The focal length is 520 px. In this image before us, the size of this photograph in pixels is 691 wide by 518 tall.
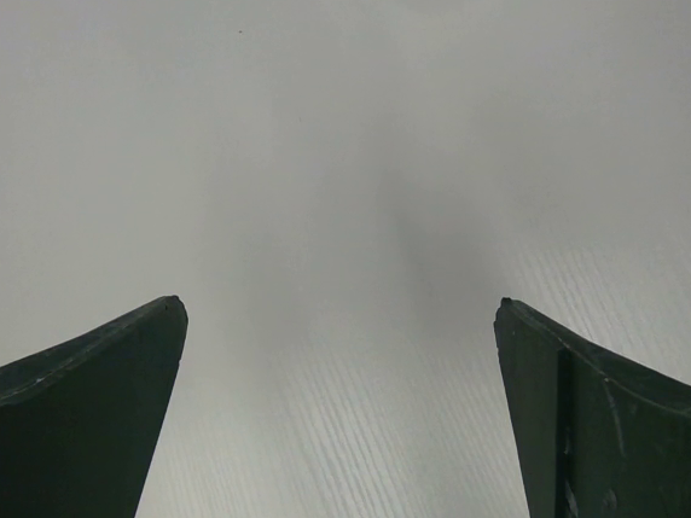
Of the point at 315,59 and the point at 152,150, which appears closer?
the point at 315,59

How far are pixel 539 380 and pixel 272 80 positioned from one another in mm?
255

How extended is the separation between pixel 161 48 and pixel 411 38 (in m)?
0.164

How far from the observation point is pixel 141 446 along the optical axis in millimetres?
123

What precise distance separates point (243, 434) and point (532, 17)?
0.276 meters

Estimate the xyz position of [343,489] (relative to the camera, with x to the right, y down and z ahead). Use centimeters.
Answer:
(-0.1, 12.2, 27.4)

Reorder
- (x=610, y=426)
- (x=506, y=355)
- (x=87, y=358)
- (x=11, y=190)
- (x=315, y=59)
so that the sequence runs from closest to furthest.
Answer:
1. (x=610, y=426)
2. (x=87, y=358)
3. (x=506, y=355)
4. (x=315, y=59)
5. (x=11, y=190)

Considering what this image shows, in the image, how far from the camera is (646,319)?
0.792 ft

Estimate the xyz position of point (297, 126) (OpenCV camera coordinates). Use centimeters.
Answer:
(-2.8, -7.8, 30.2)

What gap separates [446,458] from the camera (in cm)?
26.1

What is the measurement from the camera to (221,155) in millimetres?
314

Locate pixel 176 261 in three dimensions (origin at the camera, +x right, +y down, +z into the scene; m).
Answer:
(-0.102, 0.001, 0.316)

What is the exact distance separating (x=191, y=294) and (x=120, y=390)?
20.4 cm

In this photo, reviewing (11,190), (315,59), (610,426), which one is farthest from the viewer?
(11,190)

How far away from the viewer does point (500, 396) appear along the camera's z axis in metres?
0.257

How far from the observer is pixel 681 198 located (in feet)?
0.794

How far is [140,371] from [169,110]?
0.247m

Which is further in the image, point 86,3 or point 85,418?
point 86,3

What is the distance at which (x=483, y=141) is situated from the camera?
271 mm

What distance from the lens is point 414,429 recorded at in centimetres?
26.7

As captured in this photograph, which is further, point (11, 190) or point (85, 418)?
point (11, 190)

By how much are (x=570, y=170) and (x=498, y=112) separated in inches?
1.89

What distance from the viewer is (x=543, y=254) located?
0.257 m
